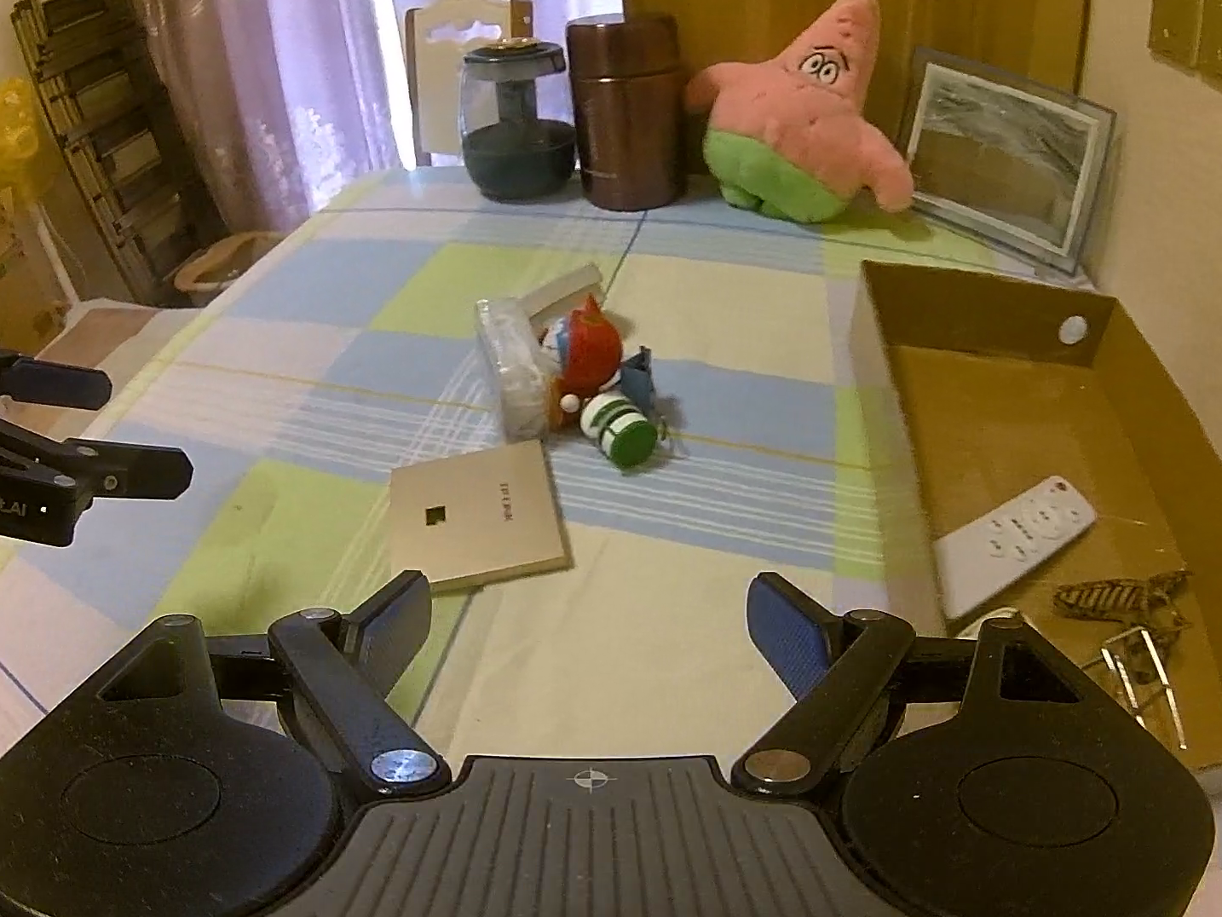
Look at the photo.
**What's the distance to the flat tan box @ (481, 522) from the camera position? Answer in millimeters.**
319 mm

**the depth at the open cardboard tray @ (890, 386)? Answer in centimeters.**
28.5 cm

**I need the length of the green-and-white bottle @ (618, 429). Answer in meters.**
0.045 m

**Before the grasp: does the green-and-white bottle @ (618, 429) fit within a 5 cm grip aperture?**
yes

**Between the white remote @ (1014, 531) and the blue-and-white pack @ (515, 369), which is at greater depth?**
the blue-and-white pack

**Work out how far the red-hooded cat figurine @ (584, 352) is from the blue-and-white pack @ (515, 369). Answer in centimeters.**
3.8 cm

